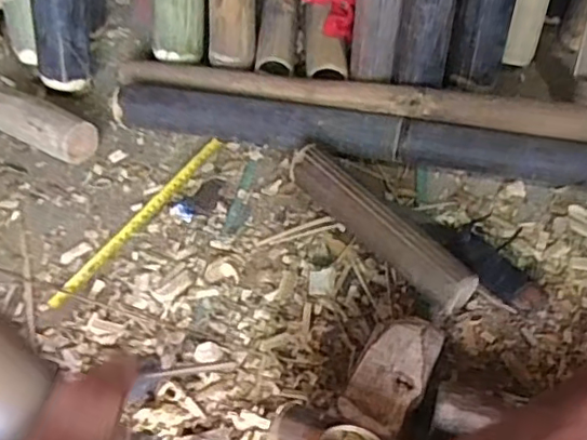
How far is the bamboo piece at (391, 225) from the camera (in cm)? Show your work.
Edge pixels: (298, 151), (465, 305)
Physical size ≈ 26.7 cm
Size in pixels = sqrt((465 - 298)^2 + (305 - 151)^2) = 227 px
Focal length ≈ 640 px
Distance = focal length * physical size / size in pixels = 640 * 26.7 / 227 = 75.3 cm
